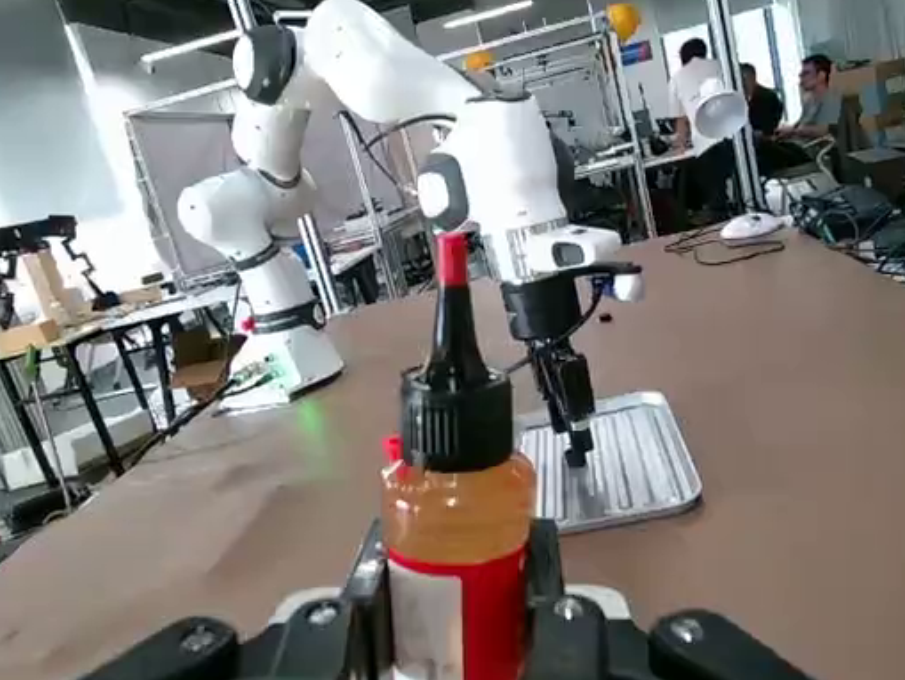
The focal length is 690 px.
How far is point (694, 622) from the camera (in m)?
0.102
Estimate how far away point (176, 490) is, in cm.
92.1
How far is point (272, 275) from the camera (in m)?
1.192
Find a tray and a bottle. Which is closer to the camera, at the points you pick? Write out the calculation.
Tray: at (639, 476), depth ≈ 65.4 cm
Bottle: at (457, 497), depth ≈ 12.2 cm
Depths: 12.2 < 65.4
Closer to the camera: bottle
